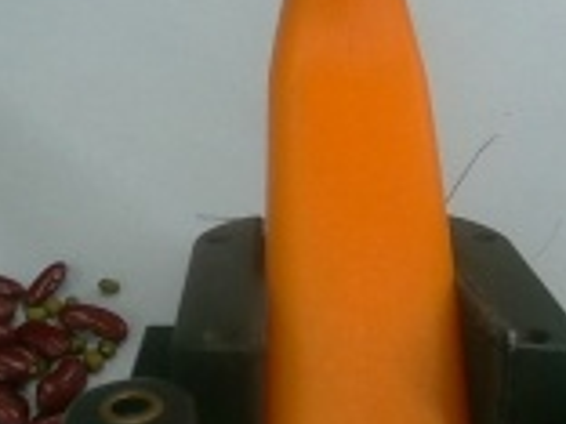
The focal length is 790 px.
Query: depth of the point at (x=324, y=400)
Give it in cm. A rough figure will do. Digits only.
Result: 8
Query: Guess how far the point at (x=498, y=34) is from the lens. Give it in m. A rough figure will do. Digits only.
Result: 0.28
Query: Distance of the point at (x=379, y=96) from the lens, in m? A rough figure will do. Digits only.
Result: 0.11
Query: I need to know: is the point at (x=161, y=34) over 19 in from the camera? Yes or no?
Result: No.
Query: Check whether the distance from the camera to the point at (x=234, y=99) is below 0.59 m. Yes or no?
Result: Yes.
